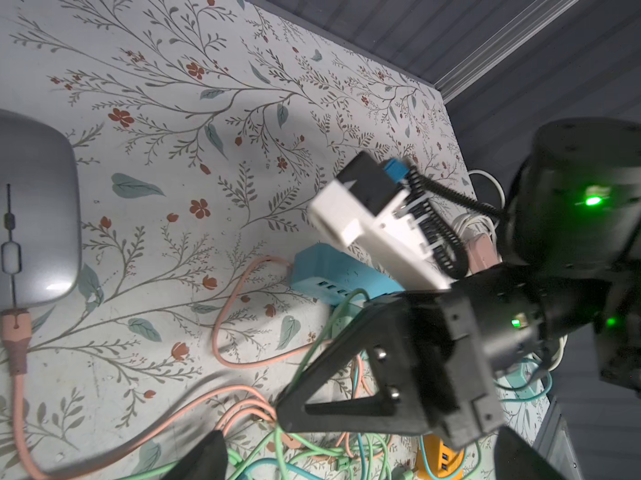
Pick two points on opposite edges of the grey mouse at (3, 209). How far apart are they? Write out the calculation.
Actual size: about 11.1 cm
Edges: (3, 110), (3, 311)
Size in pixels = 311 - 110 = 201 px
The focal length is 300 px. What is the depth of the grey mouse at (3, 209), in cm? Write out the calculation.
Depth = focal length * actual size / size in pixels = 300 * 11.1 / 201 = 16.6 cm
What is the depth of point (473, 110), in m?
0.72
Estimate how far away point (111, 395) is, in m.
0.19
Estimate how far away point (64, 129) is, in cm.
20.7
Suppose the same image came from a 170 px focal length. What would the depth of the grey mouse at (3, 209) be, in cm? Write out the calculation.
Depth = focal length * actual size / size in pixels = 170 * 11.1 / 201 = 9.4 cm
